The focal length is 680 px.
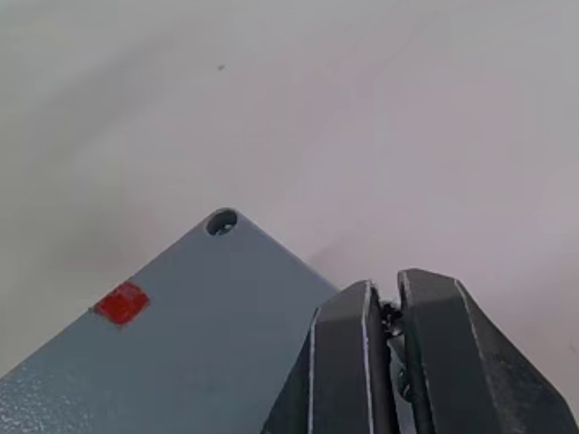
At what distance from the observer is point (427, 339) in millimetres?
75

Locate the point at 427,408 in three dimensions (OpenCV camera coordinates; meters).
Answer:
(0.014, 0.019, 0.066)

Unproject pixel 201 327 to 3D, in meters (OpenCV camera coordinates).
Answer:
(-0.017, 0.021, 0.129)

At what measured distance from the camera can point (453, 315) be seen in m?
0.078

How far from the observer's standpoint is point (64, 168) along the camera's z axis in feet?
0.859

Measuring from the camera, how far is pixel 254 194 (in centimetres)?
23.2

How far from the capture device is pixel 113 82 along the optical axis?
0.298 meters

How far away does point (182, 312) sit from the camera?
0.132 m

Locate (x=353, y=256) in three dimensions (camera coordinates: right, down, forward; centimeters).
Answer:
(1.9, 1.2, 20.3)

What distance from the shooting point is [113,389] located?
4.91 inches

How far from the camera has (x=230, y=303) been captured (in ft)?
0.432

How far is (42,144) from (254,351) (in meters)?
0.184

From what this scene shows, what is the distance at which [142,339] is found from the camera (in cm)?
13.0
